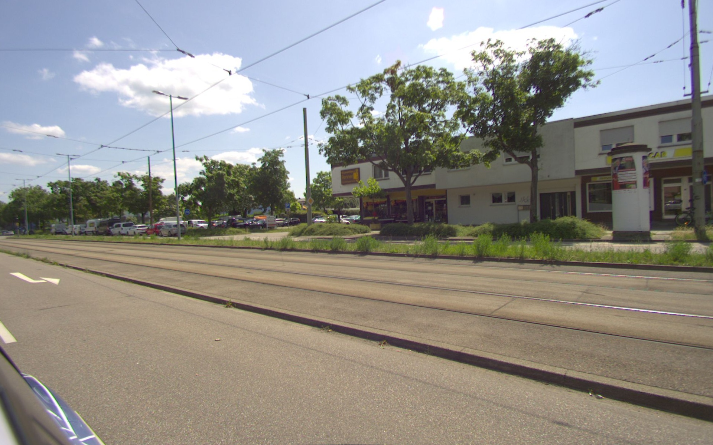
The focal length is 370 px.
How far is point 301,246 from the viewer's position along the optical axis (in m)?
16.5

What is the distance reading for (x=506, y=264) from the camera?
31.3 ft

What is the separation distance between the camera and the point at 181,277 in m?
9.86

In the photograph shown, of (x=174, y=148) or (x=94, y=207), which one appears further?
(x=94, y=207)

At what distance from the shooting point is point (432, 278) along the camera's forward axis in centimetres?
801

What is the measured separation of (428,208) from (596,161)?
13756 millimetres

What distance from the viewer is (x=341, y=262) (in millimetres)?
11663

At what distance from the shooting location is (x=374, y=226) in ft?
106

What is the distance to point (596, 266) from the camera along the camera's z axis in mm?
8508

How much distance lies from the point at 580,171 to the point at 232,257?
2211cm

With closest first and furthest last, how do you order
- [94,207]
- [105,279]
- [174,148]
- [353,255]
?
[105,279], [353,255], [174,148], [94,207]

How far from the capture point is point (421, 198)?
3405cm

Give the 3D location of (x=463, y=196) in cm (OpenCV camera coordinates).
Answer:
(956, -205, 3161)

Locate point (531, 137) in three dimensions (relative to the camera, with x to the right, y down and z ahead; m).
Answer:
(9.23, -4.17, 18.92)

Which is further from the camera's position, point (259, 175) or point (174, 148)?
point (259, 175)

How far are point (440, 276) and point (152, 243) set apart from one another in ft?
78.4

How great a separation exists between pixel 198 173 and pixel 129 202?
61.8 feet

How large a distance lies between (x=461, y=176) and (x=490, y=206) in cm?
347

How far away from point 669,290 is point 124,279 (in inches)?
490

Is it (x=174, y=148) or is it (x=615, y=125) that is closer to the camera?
(x=615, y=125)

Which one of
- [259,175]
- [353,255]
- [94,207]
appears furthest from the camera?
[94,207]

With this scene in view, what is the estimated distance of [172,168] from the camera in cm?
2584

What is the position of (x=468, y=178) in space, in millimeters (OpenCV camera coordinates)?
(9139, -3263, 28798)
